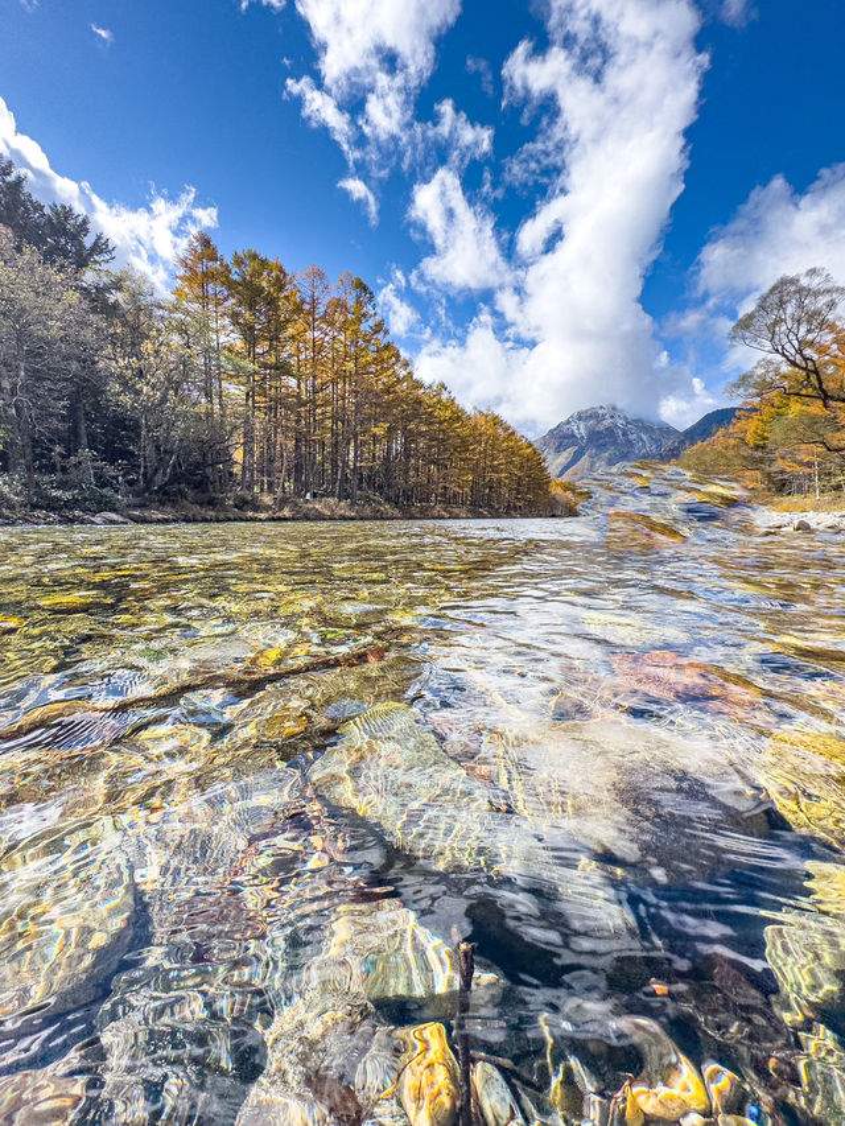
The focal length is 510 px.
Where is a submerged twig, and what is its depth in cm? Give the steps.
Location: (462, 1030)
Opposite edges: (464, 943), (465, 1125)
Apparent size = √((465 − 464)² + (1125 − 943)²) = 182 px
True size ≈ 11.0 cm
Distance = focal length × true size ÷ apparent size = 510 × 11.0 ÷ 182 = 30.8 cm
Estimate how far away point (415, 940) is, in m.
0.319
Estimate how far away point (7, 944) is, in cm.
31.4
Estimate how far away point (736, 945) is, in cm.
31.5
